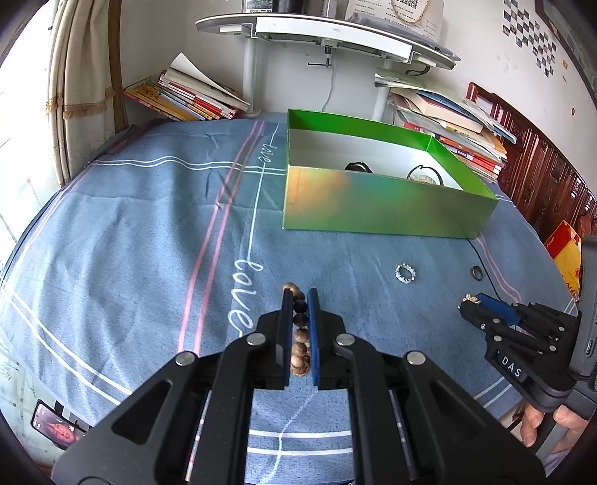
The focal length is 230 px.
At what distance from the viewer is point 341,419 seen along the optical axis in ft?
0.377

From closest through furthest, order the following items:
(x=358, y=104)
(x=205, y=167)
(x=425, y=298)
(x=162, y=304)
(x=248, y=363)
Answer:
1. (x=248, y=363)
2. (x=162, y=304)
3. (x=425, y=298)
4. (x=205, y=167)
5. (x=358, y=104)

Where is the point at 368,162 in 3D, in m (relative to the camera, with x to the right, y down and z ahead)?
(0.120, -0.128, 0.370)

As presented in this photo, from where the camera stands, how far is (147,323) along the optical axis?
0.474 ft

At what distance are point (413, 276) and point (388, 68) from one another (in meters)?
0.522

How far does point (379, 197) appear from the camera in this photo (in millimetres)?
207

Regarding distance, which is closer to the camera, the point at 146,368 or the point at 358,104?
the point at 146,368

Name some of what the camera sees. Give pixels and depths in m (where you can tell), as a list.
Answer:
- green holographic box (380, 205): 0.215 m
- dark ring (358, 166)
- brown bead bracelet (299, 335)
- white desk pedestal (253, 75): 0.458 m
- wire bangle (425, 173)
- phone (56, 428)

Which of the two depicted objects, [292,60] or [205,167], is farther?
[292,60]

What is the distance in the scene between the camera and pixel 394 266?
0.217 metres

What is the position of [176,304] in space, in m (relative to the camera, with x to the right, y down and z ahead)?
(-0.099, 0.055, 0.162)

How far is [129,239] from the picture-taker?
202 mm

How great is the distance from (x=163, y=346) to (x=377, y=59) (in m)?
0.723

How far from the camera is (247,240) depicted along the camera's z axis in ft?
0.722

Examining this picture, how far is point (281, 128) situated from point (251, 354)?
46.0 cm

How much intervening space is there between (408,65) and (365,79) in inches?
5.31

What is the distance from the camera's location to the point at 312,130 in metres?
0.351

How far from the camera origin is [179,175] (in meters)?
0.284
